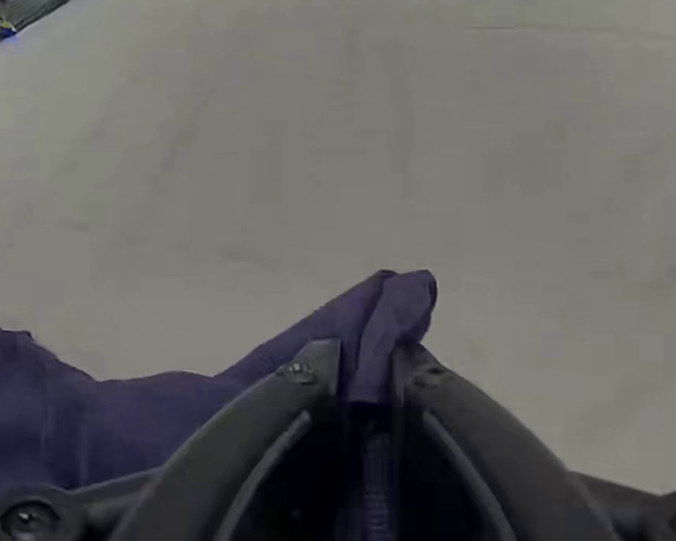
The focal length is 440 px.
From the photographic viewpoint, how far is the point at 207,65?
324mm

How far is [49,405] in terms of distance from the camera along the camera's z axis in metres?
0.160

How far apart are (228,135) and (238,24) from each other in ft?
0.507

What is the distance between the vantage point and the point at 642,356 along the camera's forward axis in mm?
166

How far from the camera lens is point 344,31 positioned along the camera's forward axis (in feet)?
1.046

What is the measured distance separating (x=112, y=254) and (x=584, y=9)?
407 millimetres

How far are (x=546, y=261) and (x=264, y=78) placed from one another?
23.1cm

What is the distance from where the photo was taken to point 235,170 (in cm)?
25.8

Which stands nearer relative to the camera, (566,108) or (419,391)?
(419,391)

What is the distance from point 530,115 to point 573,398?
16.9 centimetres

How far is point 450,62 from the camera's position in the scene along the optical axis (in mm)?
280

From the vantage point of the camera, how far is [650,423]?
0.498 feet

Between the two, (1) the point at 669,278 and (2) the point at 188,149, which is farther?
(2) the point at 188,149

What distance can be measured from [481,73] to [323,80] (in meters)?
0.111

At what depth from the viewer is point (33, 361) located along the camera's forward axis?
0.178 m

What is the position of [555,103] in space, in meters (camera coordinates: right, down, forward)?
(0.139, -0.100, 0.245)

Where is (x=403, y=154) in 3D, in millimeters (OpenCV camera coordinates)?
(37, -65, 244)

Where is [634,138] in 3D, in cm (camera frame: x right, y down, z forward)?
(18.0, -7.1, 22.1)

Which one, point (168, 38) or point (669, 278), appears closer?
point (669, 278)

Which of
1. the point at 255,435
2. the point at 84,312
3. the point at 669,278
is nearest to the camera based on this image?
the point at 255,435

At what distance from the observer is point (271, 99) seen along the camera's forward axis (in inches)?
11.32

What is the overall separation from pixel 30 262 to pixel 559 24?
426 millimetres

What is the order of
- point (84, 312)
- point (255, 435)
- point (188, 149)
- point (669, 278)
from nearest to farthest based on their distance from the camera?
point (255, 435)
point (669, 278)
point (84, 312)
point (188, 149)
